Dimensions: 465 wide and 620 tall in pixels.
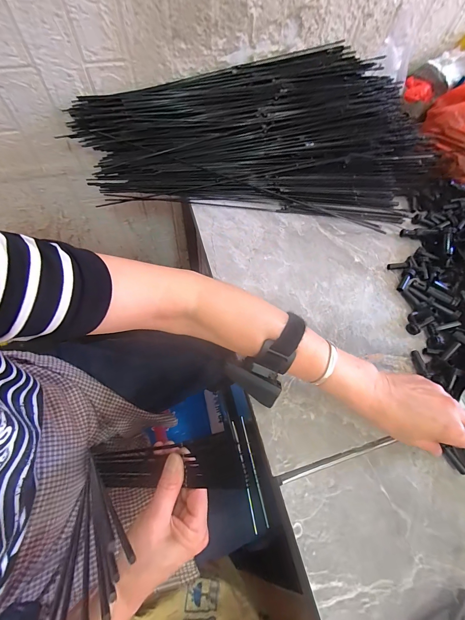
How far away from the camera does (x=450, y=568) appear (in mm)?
288

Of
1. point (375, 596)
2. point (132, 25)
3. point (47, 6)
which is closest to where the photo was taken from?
point (375, 596)

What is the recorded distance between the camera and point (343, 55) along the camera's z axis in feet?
1.76

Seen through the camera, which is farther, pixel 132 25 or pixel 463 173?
pixel 463 173

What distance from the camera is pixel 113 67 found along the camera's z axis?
48.5cm

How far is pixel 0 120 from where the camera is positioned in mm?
504

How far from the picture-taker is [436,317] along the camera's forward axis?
406 millimetres

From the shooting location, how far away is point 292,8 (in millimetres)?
472

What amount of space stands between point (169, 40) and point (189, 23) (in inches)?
1.66

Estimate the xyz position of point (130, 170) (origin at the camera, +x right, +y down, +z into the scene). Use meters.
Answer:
(-0.178, -0.243, 0.476)

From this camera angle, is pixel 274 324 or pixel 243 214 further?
pixel 243 214

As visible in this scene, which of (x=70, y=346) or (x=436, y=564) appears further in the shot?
(x=70, y=346)

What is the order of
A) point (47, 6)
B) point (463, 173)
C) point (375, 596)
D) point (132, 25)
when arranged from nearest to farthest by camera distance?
point (375, 596), point (47, 6), point (132, 25), point (463, 173)

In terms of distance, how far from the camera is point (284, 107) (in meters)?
0.50

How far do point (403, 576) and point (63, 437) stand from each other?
44.8 centimetres

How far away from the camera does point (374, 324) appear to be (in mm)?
407

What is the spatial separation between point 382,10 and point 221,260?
0.57 m

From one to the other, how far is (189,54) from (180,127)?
5.46 inches

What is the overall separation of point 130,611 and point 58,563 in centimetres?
18.1

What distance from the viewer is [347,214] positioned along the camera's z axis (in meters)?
0.49

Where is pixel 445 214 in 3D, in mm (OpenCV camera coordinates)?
(383, -172, 495)

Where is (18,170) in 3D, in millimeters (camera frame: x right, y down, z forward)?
(-458, -299, 587)

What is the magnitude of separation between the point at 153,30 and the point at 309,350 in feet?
1.89
